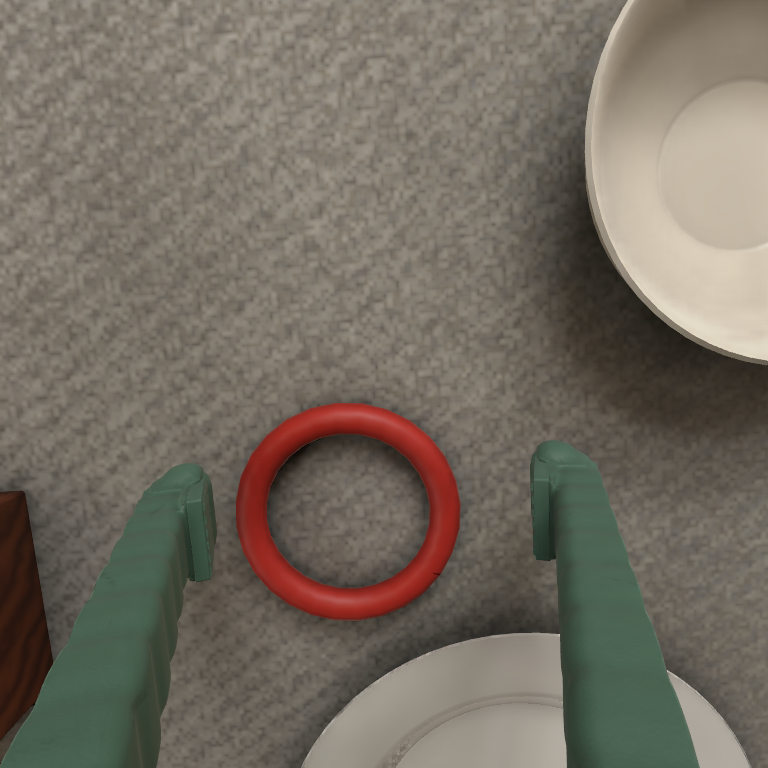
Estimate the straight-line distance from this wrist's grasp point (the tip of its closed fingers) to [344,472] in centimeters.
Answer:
3.7

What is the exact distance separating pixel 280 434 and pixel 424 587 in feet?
0.35

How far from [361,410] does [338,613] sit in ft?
0.35

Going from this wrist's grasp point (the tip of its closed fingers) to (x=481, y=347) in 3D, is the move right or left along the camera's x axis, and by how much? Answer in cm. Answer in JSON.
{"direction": "right", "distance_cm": 5.5}

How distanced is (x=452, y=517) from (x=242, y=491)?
0.10 m

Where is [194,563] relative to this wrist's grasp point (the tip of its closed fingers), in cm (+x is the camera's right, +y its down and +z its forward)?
(-6.7, 1.8, -3.9)

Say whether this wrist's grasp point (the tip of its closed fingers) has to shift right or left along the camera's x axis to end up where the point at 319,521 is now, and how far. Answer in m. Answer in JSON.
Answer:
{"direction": "left", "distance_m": 0.029}

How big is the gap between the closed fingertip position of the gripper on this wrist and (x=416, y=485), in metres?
0.04

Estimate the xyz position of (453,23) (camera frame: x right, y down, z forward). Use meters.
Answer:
(0.032, -0.168, 0.233)

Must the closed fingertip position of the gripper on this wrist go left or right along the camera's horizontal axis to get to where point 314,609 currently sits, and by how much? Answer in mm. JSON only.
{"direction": "left", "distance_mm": 30}

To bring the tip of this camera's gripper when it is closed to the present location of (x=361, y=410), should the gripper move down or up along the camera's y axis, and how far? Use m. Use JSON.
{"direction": "up", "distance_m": 0.037}

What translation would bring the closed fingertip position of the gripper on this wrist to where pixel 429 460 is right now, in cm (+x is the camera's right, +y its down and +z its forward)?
(2.8, -1.3, 1.6)

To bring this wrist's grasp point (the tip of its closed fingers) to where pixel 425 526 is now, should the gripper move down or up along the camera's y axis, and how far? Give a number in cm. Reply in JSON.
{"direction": "down", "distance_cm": 2.5}

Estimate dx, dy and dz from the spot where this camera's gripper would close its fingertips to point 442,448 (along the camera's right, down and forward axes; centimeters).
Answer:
(3.6, -1.7, 3.1)

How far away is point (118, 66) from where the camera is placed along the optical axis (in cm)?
23.5

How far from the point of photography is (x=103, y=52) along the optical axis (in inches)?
9.23

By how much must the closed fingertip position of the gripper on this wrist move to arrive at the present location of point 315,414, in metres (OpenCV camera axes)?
(-0.028, -0.036, 0.015)

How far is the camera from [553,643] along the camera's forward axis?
0.25m

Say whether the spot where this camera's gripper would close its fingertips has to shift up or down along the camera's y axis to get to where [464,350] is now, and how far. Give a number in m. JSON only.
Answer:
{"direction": "up", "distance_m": 0.067}

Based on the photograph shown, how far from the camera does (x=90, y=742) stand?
0.08 meters
